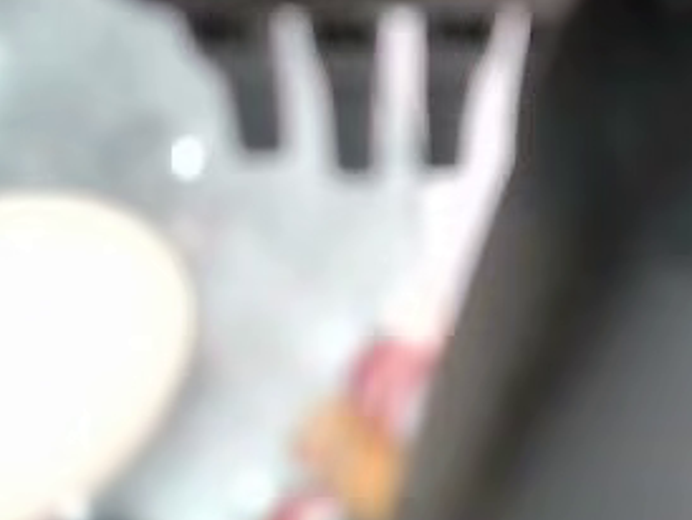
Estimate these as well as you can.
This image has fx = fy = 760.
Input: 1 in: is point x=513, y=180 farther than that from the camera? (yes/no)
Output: yes
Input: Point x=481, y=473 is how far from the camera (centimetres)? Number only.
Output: 7.5
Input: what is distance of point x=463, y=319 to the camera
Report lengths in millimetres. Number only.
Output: 75
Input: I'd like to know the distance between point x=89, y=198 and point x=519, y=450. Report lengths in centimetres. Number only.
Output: 29.7
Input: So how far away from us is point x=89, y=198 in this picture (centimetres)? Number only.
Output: 33.6
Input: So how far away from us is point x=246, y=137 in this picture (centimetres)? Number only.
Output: 18.7
